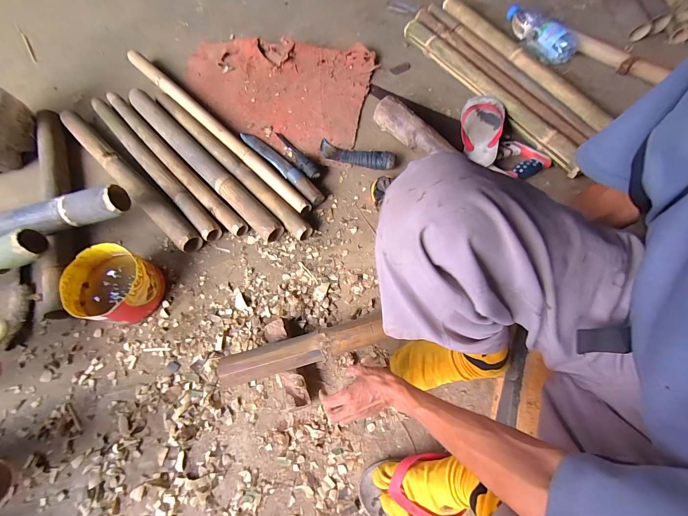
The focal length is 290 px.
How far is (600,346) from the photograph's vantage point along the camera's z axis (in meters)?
0.287

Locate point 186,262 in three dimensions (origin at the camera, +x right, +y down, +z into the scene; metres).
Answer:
(-0.362, 0.009, 0.672)

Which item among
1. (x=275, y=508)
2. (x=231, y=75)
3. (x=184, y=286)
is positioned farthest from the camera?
(x=231, y=75)

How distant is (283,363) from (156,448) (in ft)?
0.930

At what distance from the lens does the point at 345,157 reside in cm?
72.9

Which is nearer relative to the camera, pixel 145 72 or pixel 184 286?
pixel 184 286

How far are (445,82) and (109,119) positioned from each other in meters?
0.939

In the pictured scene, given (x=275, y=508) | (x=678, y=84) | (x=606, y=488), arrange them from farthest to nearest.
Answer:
(x=275, y=508) → (x=678, y=84) → (x=606, y=488)

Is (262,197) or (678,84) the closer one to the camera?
(678,84)

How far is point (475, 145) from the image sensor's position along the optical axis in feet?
2.219

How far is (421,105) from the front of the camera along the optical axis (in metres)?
0.784

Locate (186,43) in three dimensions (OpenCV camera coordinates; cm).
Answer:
(-53.4, -72.7, 98.9)

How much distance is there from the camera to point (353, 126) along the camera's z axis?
0.773 m

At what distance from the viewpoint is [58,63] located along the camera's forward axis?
39.40 inches

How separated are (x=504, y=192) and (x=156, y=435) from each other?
0.674 meters

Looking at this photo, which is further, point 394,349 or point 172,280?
point 172,280

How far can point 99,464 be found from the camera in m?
0.517

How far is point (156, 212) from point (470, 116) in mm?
781

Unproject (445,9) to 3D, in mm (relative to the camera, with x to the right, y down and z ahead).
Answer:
(286, -704, 826)

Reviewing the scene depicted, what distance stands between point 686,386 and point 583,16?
1.053 meters

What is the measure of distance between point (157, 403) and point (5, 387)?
0.318 metres

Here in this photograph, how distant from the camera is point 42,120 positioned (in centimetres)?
79.2

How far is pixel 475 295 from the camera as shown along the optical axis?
0.222m
